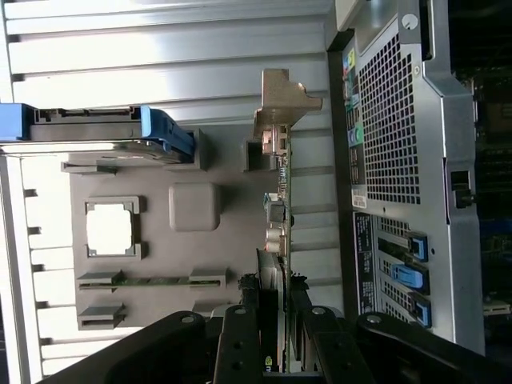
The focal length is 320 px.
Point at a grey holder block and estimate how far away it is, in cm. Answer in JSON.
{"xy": [102, 316], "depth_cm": 30.3}
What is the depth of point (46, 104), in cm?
32.9
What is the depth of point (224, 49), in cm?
32.6
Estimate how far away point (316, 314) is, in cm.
10.6
